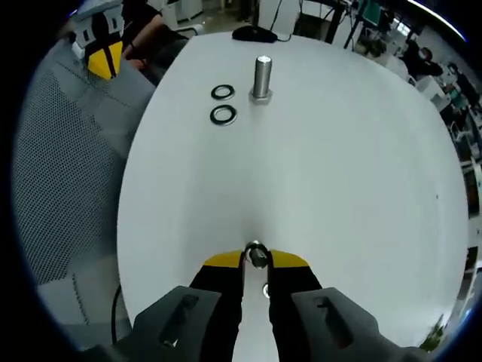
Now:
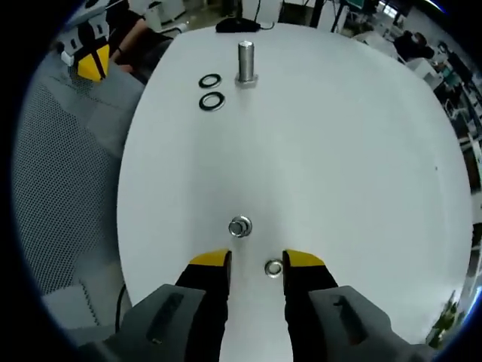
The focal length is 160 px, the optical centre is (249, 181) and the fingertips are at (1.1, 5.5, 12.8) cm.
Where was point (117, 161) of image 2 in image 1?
[122, 161]
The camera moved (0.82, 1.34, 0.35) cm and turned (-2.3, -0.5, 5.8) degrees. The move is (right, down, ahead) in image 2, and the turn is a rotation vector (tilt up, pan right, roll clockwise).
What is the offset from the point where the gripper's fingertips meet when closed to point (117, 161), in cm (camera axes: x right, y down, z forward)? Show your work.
Same point in image 1: (122, 161)
Lens distortion: too large to triangulate
Depth: about 18.8 cm
Right of the camera: about -21.2 cm
Down from the camera: about -3.2 cm
Offset = (right, down, depth) - fingertips = (-21.2, -3.2, 18.8) - (1.1, 5.5, 12.8) = (-22.3, -8.7, 6.0) cm
Would the fingertips close on that exact spot? no
